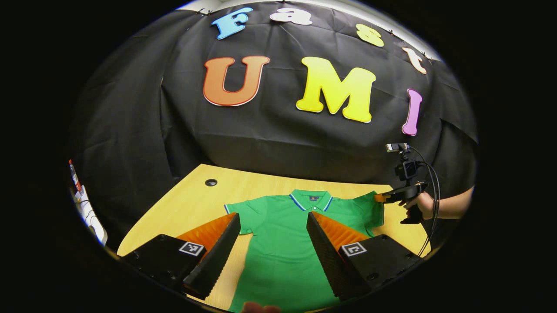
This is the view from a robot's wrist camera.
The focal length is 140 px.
1. Looking from the camera, how much further away is the wooden table at x=196, y=195 than the green polo shirt at x=283, y=248?
15.0 cm.
2. The wooden table at x=196, y=195 and point x=296, y=175: distance?
45.5 cm.
3. how far away is point x=296, y=175 from the camera in this shot
66.5 cm.
4. Tell me the distance from the viewpoint to point x=187, y=169.
69.0 cm.
5. Say which is more distant from the camera: point x=363, y=108 or point x=218, y=132.
Point x=218, y=132.
6. How far away does point x=361, y=79 sit from the point where this was shot?
42.3 cm.
7. Please report the distance between the lens and point x=212, y=241.
8.3 cm.
